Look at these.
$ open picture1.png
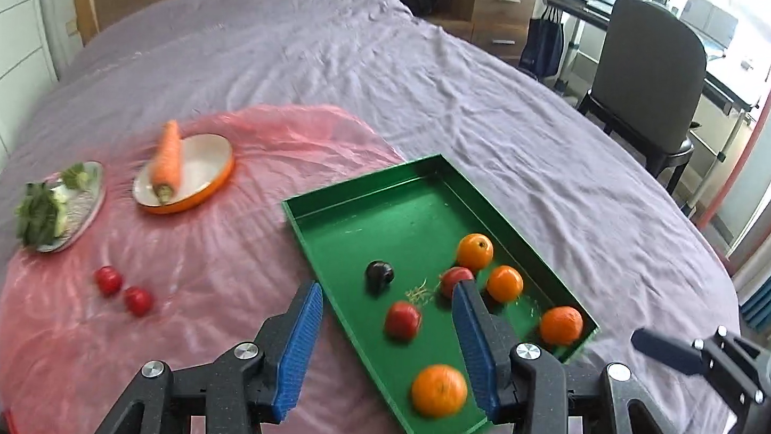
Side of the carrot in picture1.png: left.
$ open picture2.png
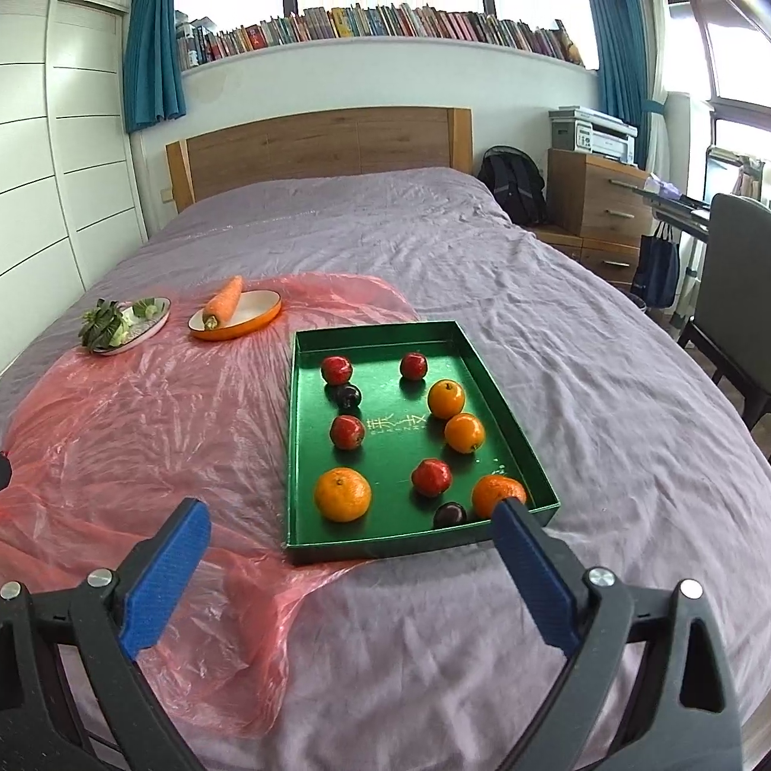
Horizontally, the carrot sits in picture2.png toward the left.
